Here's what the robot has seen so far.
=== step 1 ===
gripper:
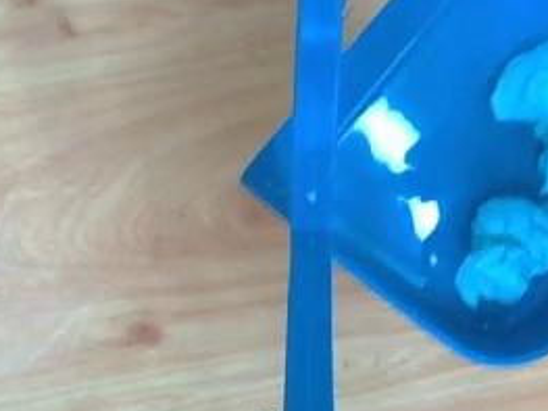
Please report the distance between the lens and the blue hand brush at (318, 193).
5.8 inches

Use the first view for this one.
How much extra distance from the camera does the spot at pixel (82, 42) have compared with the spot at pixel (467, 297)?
5.2 inches

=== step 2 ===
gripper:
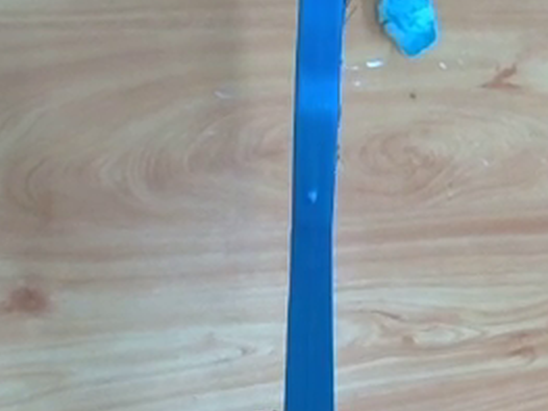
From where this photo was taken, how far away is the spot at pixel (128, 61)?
16.1 inches

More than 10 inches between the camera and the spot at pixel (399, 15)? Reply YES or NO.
YES

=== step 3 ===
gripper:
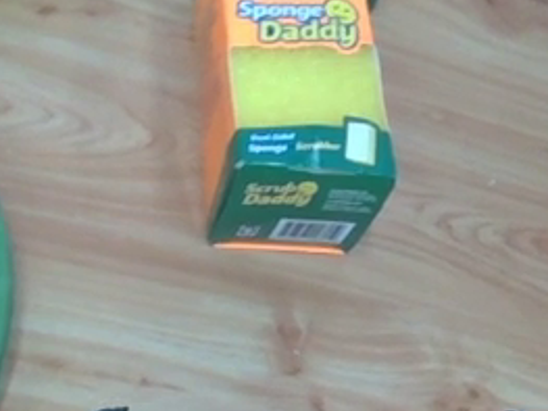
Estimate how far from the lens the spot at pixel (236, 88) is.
15.3 inches

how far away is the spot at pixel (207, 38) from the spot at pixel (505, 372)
8.4 inches

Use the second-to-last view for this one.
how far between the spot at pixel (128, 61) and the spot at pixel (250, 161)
2.8 inches

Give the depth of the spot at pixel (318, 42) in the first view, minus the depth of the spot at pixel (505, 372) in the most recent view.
-10.5 inches

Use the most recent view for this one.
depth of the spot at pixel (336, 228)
16.4 inches

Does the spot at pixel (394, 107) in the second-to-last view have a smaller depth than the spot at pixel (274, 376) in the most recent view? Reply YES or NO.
NO

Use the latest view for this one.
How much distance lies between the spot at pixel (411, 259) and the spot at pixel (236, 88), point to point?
5.0 inches

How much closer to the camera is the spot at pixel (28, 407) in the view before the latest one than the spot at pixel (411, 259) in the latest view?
2.4 inches

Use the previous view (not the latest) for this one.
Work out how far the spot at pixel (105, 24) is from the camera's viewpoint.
16.0 inches

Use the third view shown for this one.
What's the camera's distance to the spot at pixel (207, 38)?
17.4 inches

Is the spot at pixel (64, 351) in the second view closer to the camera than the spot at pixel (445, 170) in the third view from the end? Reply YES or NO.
NO

